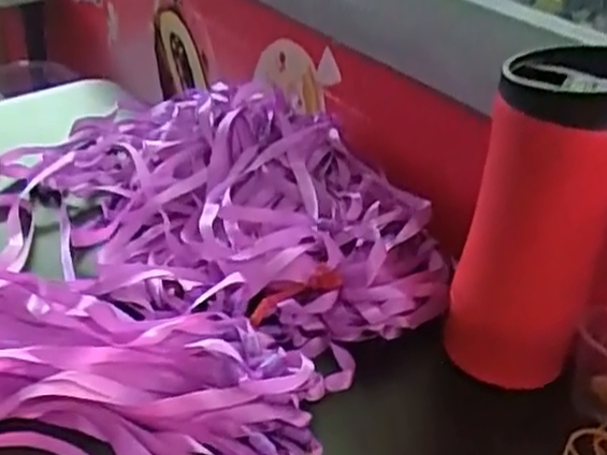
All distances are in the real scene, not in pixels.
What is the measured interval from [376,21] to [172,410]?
1.552 feet

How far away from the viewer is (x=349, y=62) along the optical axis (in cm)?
67.0

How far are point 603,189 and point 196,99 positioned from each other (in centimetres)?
36.1

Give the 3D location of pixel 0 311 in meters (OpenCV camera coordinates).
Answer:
(-0.187, 0.052, 0.457)

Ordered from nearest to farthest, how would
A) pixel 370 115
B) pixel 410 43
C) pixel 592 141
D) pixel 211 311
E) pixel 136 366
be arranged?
pixel 592 141 < pixel 136 366 < pixel 211 311 < pixel 370 115 < pixel 410 43

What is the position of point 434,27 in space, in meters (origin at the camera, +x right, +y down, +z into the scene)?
(0.129, -0.199, 0.771)

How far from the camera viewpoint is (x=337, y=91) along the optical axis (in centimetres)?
70.3

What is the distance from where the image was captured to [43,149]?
2.154 ft

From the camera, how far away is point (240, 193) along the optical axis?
22.00 inches

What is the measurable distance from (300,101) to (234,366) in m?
0.377

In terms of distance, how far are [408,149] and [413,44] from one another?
0.147 m

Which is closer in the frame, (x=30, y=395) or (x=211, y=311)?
(x=30, y=395)

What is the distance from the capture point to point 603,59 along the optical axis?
412 mm

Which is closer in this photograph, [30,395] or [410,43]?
[30,395]

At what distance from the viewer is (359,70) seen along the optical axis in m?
0.667

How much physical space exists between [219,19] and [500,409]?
18.66 inches

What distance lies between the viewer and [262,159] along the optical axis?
0.586 meters

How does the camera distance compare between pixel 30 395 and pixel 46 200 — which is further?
pixel 46 200

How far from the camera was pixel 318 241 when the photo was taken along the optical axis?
1.652 ft

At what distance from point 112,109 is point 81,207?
18.0cm

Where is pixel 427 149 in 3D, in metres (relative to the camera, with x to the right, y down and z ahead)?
(0.109, -0.069, 0.689)

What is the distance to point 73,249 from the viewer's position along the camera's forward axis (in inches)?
21.78

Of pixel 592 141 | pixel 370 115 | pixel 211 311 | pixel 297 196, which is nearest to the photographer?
pixel 592 141
